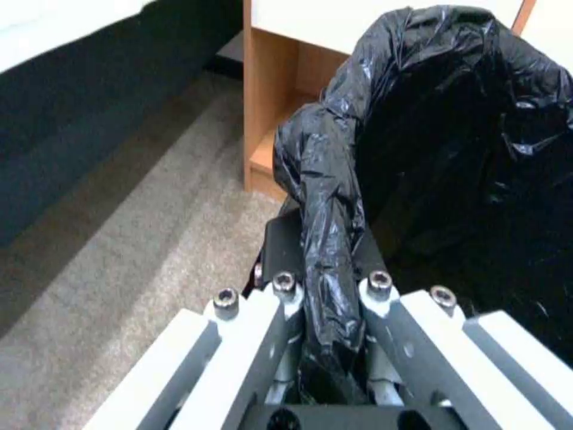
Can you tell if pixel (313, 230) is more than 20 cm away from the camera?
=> no
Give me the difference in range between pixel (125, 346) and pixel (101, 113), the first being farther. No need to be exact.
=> The gap is 7 cm.
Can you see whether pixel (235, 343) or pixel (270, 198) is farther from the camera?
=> My answer is pixel (270, 198).
